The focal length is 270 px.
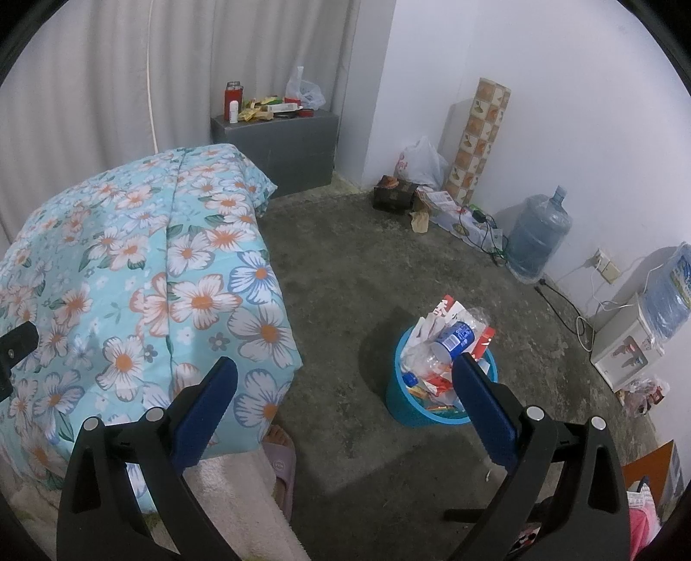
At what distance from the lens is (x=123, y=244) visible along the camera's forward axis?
0.25 meters

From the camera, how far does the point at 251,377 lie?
189 millimetres

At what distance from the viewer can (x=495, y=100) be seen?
855mm

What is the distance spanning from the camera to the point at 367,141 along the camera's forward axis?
118.1 centimetres

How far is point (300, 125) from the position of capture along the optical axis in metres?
1.02

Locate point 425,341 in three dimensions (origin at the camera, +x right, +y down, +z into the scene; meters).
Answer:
(0.184, 0.124, 0.556)

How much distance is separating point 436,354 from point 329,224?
31.11 inches

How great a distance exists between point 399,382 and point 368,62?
1.33 meters

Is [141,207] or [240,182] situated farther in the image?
[240,182]

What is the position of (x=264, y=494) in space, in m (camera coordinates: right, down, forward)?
(-0.081, 0.217, 0.203)

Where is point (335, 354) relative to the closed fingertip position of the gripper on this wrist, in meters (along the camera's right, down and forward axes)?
(-0.019, 0.158, 0.610)

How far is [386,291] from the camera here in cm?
92.0

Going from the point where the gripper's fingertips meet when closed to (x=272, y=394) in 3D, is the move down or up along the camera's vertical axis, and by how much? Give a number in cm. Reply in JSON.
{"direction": "down", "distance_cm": 4.9}

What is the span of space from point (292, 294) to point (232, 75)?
1.10 metres

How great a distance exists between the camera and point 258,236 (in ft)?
1.02

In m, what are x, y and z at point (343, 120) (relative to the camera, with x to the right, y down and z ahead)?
(0.012, -0.895, 1.245)

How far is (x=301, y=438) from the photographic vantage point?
1.861ft

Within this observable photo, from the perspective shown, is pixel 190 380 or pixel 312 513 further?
pixel 312 513

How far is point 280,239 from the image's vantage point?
1.04 meters

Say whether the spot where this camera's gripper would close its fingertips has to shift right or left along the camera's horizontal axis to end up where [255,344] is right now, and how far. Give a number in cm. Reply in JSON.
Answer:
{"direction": "left", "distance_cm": 7.2}

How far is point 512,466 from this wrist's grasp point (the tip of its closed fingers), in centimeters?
9.4

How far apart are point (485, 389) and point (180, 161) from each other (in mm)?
590

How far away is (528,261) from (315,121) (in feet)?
3.89

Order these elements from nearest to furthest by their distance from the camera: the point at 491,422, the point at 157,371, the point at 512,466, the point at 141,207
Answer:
1. the point at 512,466
2. the point at 491,422
3. the point at 157,371
4. the point at 141,207

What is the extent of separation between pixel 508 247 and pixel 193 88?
1643mm

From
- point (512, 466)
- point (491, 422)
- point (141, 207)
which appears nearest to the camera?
point (512, 466)
